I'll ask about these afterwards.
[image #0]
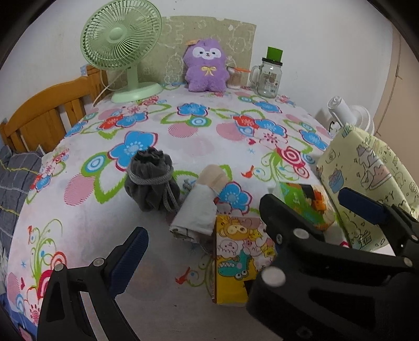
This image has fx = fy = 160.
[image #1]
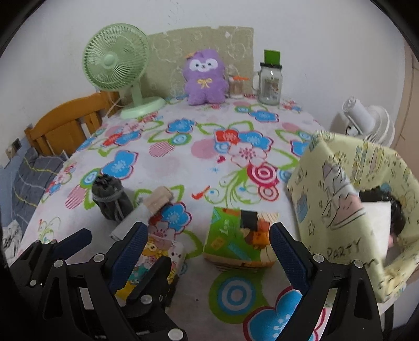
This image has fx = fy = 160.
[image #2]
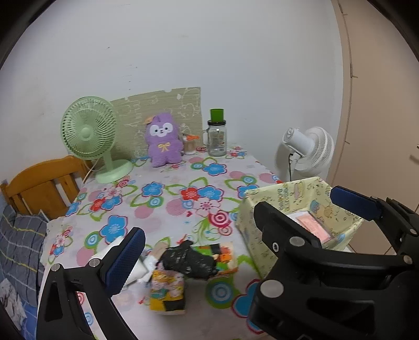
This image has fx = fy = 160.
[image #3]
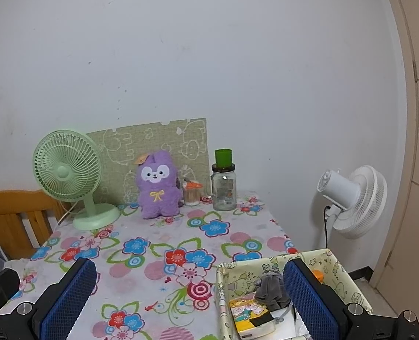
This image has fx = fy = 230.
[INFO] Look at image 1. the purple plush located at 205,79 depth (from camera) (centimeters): 42.5
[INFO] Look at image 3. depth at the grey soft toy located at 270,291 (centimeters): 26.9
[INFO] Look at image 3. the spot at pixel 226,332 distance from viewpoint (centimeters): 20.1
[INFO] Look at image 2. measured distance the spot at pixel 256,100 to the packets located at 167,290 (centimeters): 81.3
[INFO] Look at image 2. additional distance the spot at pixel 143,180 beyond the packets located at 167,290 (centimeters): 31.6
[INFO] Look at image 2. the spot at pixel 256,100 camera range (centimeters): 70.2
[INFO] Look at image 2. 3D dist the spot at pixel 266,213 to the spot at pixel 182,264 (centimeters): 17.8
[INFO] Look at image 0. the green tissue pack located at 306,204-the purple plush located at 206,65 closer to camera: green tissue pack
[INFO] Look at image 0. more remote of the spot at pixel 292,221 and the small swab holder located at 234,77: small swab holder located at 234,77
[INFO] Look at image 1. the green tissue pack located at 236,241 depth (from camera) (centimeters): 14.2
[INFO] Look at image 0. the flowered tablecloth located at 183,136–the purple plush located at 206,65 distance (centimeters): 30.8
